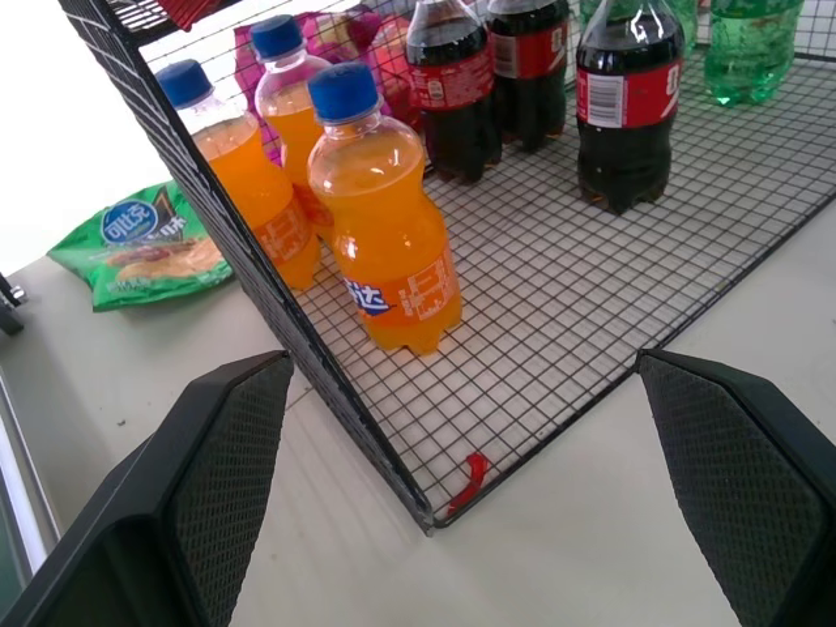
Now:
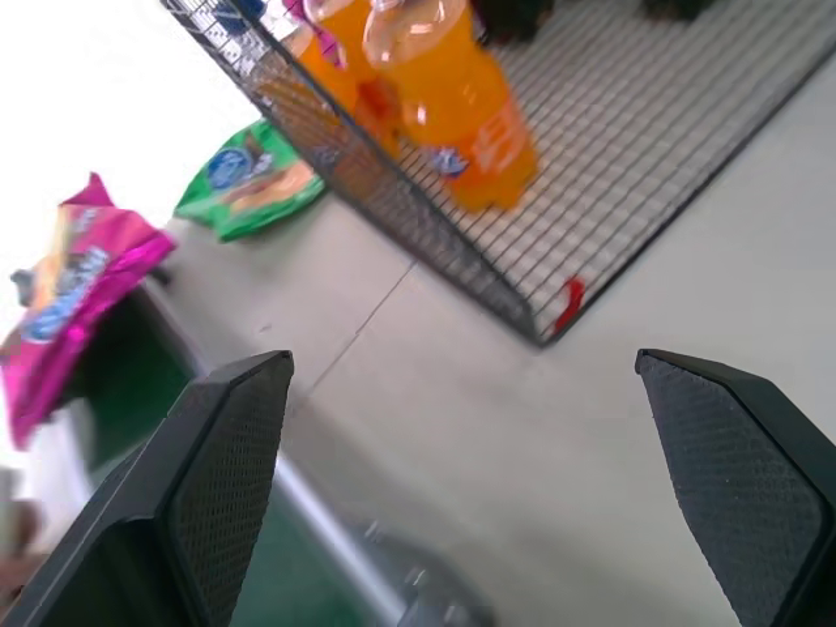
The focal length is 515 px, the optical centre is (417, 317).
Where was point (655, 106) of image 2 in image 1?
[580, 285]
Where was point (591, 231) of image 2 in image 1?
[506, 399]
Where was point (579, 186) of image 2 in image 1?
[501, 345]
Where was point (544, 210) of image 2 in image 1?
[461, 364]
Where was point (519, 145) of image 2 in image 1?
[446, 298]
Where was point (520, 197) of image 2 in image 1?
[439, 343]
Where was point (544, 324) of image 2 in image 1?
[439, 500]
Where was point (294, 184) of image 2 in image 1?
[201, 261]
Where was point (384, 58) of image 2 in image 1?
[326, 185]
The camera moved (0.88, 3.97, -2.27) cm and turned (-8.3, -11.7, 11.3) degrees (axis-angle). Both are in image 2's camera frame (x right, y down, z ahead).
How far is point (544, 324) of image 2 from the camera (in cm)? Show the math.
Same point in image 1: (439, 500)
Lens distortion: small
Without the rotation = (439, 500) rotated by (8.3, 11.7, -11.3) degrees = (572, 407)
Shift in y = 407 - 324 = 83 px
Pixels from centre = 407 - 317 = 90 px
Depth = (focal length * move down - pixels from centre * move ahead) / shift = (515 * 3.97 - 90 * (-2.27)) / 83 = (2044.55 - (-204.3)) / 83 = 2248.85 / 83 = 27.1 cm
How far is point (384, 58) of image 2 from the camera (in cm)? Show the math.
Same point in image 1: (326, 185)
Lens distortion: small
Without the rotation = (326, 185) rotated by (8.3, 11.7, -11.3) degrees = (398, 117)
Shift in y = 117 - 58 = 59 px
Pixels from centre = 117 - 317 = -200 px
Depth = (focal length * move down - pixels from centre * move ahead) / shift = (515 * 3.97 - (-200) * (-2.27)) / 59 = (2044.55 - 454) / 59 = 1590.55 / 59 = 27.0 cm
